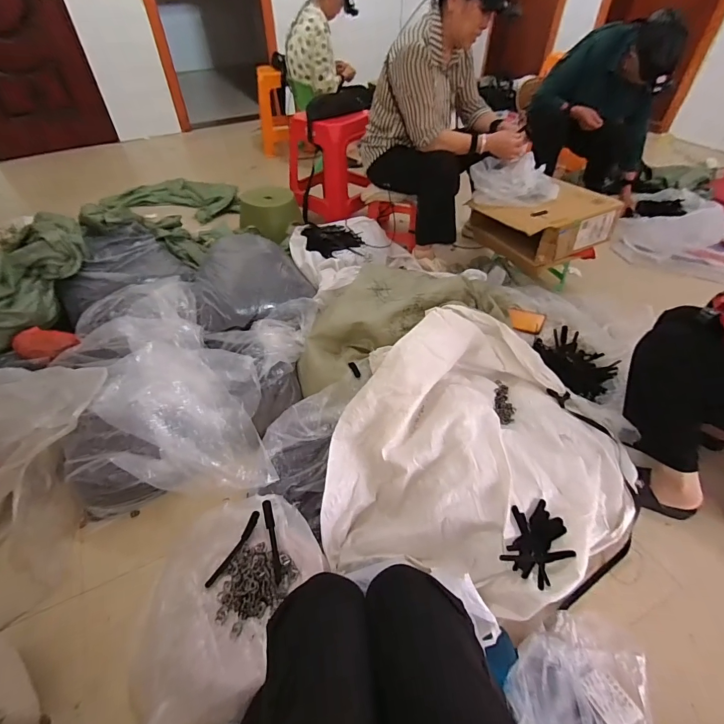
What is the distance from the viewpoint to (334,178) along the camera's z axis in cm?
173.1

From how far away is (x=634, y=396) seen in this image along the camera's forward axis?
3.555 feet

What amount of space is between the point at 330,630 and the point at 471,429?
56.6 centimetres

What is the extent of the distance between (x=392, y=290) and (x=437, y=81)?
0.790 meters

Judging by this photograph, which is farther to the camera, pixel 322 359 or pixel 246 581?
pixel 322 359

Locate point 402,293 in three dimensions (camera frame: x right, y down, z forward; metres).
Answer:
(0.114, -0.193, 1.156)

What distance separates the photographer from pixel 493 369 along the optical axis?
1088 mm

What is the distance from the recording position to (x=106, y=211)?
4.985ft

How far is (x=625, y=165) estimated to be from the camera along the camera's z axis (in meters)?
1.895

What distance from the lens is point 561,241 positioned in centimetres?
131.3

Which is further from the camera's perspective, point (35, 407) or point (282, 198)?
point (282, 198)

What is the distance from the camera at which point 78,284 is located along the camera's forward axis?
53.32 inches

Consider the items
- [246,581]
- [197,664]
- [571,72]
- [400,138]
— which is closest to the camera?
[197,664]

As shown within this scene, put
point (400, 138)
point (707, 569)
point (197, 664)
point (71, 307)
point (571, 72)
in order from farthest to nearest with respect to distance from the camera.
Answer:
point (571, 72)
point (400, 138)
point (71, 307)
point (707, 569)
point (197, 664)

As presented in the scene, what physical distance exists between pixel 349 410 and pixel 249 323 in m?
0.545

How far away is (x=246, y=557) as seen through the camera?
2.265ft

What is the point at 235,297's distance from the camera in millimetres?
1289

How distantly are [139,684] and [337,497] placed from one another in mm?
497

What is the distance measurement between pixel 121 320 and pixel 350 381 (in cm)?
73.8

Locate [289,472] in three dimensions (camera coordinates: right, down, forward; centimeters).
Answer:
(-17.6, 26.8, 91.4)

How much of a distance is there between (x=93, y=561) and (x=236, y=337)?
669mm

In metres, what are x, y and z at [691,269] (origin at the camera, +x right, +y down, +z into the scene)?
(1.353, -0.373, 1.707)

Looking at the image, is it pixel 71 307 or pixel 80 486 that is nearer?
pixel 80 486
